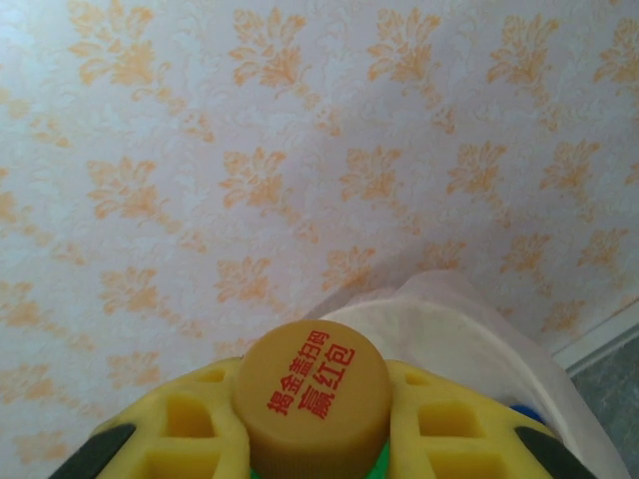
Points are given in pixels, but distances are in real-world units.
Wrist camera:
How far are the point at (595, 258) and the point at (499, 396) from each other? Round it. About 22 cm, straight-line.
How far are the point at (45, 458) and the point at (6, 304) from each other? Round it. About 21 cm, straight-line.
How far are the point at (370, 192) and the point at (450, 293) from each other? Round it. About 11 cm, straight-line.
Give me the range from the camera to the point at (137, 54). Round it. That's 24 cm.
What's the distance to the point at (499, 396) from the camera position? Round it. Its depth is about 31 cm.
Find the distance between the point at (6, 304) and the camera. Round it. Approximately 31 cm.
